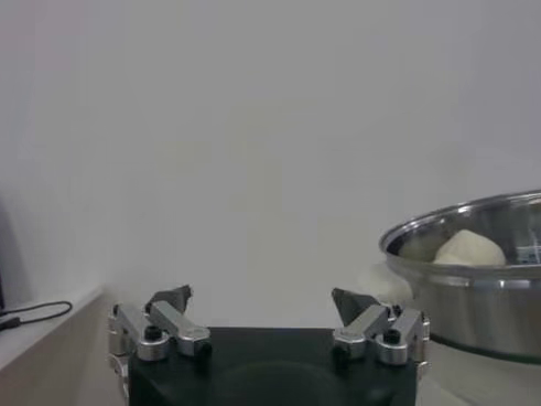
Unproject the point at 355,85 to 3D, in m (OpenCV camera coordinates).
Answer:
(0.156, -0.217, 0.683)

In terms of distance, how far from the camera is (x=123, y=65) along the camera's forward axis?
2.227 feet

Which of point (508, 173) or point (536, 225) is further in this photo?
point (508, 173)

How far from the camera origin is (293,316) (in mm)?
710

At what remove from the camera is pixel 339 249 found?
702 mm

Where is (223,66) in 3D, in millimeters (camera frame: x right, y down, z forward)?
(-90, -256, 679)

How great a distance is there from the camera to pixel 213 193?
0.69m

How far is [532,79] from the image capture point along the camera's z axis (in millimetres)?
681

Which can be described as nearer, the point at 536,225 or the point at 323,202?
the point at 536,225

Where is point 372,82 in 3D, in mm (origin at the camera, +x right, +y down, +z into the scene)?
(189, -223, 683)

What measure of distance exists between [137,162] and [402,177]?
0.51 metres

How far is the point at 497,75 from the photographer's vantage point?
2.234 feet

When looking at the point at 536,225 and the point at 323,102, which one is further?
the point at 323,102

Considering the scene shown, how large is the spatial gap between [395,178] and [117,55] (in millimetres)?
578

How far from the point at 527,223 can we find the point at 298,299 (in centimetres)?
39.3

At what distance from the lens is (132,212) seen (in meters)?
0.69

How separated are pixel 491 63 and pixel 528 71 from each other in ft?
0.22

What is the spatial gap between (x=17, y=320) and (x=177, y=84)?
48.6 cm

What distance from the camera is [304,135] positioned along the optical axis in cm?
68.8

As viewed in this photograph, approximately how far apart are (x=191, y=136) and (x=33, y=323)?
0.41m

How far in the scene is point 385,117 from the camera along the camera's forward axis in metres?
0.69
